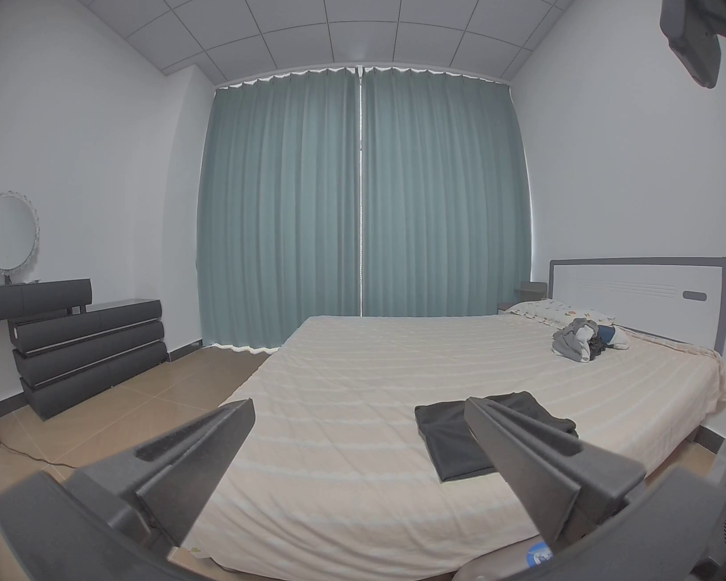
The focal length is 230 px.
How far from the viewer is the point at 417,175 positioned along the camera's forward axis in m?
1.92

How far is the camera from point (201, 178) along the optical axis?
6.252 feet

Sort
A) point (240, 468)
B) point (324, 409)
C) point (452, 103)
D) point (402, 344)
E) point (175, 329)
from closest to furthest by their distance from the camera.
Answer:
point (240, 468) → point (324, 409) → point (402, 344) → point (175, 329) → point (452, 103)

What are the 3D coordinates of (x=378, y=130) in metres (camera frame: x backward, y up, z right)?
(-1.876, 1.486, 0.151)

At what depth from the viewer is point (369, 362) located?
2.695ft

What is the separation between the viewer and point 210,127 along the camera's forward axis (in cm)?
185.8

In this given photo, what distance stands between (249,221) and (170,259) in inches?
31.41

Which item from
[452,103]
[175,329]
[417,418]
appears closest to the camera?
[417,418]

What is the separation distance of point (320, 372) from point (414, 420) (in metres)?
0.36

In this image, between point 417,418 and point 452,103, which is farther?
point 452,103

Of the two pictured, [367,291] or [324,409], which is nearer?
[324,409]

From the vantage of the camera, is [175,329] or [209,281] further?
[209,281]

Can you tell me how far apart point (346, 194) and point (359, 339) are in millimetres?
1371

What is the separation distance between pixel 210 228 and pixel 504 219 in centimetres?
285.1

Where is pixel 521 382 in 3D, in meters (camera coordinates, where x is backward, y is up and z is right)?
(-0.603, -0.284, 0.496)

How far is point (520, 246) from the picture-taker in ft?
6.52

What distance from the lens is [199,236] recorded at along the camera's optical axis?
76.85 inches

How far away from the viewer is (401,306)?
6.635 ft

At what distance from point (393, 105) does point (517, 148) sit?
134.0 centimetres

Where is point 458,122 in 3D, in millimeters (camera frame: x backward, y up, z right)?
(-1861, 1655, 951)

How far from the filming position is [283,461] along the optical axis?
0.33m

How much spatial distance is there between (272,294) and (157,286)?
3.379 ft

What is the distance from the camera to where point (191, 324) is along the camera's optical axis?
1.89m
